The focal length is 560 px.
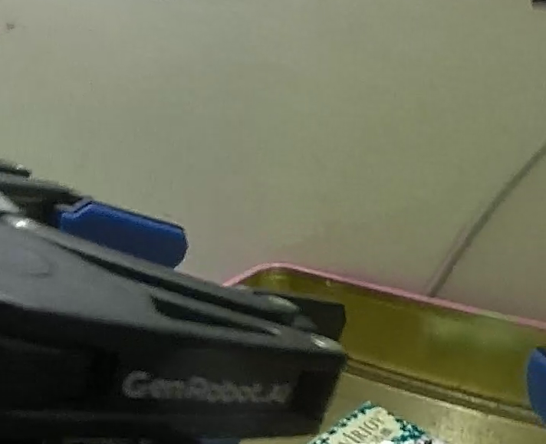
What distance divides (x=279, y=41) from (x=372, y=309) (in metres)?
0.16

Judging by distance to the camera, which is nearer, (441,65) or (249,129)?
(441,65)

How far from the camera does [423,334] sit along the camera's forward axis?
12.31 inches

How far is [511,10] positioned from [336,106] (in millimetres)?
110

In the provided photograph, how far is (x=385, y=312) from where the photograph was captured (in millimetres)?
319

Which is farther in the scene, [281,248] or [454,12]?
[281,248]

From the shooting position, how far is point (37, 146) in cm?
41.8

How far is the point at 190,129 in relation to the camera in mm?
352

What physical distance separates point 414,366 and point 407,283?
5.2cm

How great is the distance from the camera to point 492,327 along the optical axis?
0.950 feet

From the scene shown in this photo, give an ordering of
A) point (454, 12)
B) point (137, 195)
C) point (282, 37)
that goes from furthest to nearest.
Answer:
point (137, 195) > point (282, 37) > point (454, 12)

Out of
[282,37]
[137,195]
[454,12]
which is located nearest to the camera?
[454,12]

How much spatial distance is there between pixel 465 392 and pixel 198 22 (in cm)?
27.4

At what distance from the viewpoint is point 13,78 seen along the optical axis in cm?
41.0

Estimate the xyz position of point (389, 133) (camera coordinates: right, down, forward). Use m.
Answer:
(0.063, -0.049, 0.299)

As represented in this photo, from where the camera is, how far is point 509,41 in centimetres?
25.7

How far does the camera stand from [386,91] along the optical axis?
29.3cm

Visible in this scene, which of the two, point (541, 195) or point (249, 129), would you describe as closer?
point (541, 195)

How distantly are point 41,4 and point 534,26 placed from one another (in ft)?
1.12

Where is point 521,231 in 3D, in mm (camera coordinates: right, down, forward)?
(136, 5, 286)

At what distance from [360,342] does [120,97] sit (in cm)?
22.5

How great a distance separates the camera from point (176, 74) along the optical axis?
0.34m

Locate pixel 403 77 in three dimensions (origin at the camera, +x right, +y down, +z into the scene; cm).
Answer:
(6.8, -7.7, 28.7)
